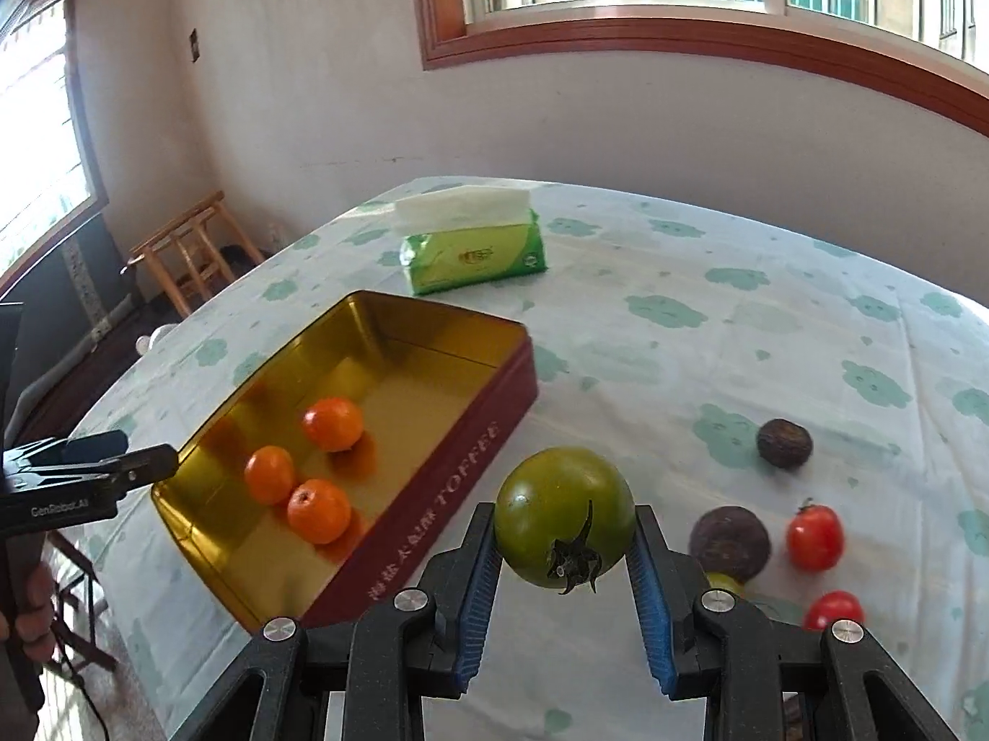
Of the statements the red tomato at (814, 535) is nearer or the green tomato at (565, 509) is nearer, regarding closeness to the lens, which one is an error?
the red tomato is nearer
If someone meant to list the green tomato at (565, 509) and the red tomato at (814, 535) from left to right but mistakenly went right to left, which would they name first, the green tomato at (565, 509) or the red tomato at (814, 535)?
the red tomato
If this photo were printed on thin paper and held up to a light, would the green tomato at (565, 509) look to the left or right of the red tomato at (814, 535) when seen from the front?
left
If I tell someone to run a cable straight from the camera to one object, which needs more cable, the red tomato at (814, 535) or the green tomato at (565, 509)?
the red tomato
